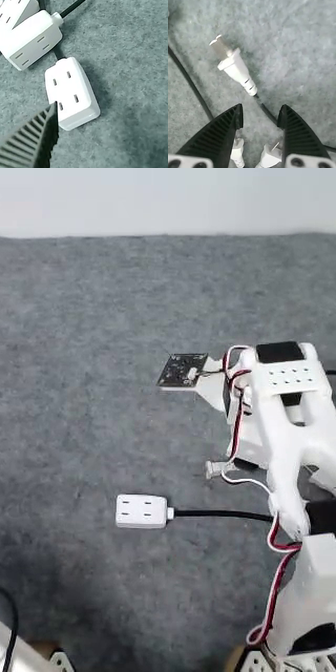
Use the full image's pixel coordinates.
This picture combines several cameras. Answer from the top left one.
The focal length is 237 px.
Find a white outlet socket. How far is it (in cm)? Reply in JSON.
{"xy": [72, 93], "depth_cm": 15.4}
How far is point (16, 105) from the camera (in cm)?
19.2
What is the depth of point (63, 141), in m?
0.17
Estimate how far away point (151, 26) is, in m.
0.18
